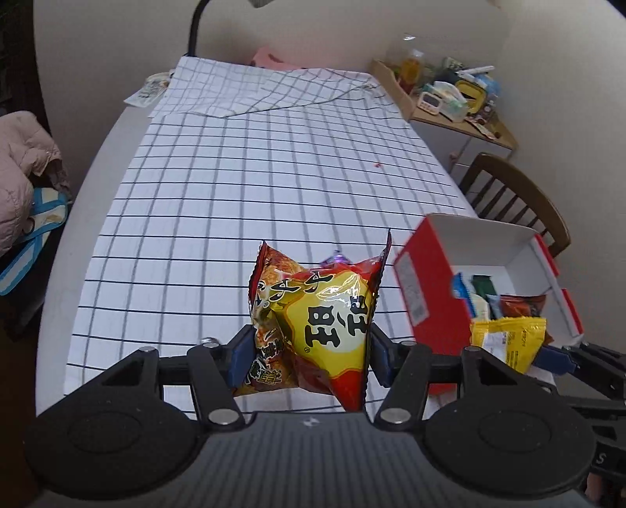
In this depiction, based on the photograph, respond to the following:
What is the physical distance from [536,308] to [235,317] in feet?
1.415

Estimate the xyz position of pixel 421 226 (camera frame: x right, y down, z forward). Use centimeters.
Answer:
(14.5, -4.4, 36.0)

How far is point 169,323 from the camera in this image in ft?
1.011

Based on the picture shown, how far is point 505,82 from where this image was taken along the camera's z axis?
0.905 meters

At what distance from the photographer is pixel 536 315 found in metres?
0.335

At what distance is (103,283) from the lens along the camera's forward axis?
0.310 metres

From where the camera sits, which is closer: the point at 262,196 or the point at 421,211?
the point at 262,196

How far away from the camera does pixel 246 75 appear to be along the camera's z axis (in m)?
0.709

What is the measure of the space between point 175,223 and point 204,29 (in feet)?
2.527

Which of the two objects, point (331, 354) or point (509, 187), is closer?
point (331, 354)

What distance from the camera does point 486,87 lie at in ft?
2.902

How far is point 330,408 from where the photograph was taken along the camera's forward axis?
0.967 ft

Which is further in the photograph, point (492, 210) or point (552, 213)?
point (492, 210)

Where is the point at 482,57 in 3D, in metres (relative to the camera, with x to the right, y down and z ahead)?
(0.768, -0.905, 0.888)

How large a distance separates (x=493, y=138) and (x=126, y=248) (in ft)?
3.924

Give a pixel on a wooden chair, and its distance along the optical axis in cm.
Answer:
(513,195), 88.5 cm

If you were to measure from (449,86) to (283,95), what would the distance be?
0.602 metres

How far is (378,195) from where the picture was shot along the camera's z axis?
530 millimetres
